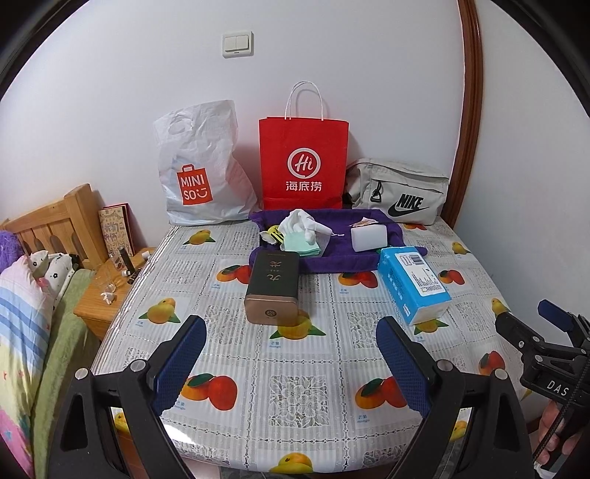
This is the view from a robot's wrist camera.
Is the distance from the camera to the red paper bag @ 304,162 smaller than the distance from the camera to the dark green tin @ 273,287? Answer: nope
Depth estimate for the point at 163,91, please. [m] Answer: approx. 0.480 m
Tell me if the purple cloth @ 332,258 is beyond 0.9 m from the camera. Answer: nope
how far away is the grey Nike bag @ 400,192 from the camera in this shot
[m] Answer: approx. 0.579 m
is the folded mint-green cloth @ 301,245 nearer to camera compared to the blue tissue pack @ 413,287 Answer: nope
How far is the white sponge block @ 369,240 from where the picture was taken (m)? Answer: approx. 0.484 m
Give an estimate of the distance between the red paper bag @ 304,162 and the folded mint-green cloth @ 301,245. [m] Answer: approx. 0.241 m
